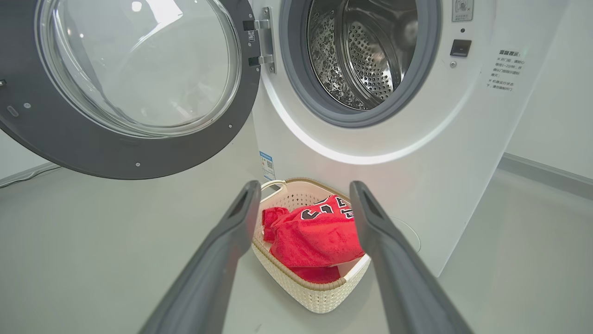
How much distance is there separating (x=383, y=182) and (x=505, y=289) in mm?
342

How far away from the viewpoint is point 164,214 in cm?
75.1

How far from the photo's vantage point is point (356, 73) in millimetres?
461

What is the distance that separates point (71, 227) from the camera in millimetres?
705

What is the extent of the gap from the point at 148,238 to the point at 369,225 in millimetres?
749

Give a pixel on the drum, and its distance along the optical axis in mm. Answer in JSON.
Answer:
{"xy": [366, 56], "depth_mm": 455}

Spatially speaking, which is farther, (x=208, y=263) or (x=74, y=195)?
(x=74, y=195)

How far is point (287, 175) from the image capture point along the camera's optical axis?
2.255 ft

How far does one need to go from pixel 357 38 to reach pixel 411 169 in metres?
0.278

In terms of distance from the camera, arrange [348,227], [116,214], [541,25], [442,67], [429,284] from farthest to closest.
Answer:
1. [116,214]
2. [348,227]
3. [442,67]
4. [541,25]
5. [429,284]

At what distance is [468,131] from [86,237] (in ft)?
3.194

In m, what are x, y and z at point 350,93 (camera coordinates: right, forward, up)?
(0.114, 0.474, 0.192)

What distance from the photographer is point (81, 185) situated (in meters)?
0.920

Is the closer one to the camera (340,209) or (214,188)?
(340,209)

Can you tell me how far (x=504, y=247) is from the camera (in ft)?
1.784

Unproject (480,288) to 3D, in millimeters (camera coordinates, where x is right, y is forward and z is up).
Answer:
(391, 469, -220)

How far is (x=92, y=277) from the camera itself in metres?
0.555

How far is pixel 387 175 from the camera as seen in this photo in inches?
17.93
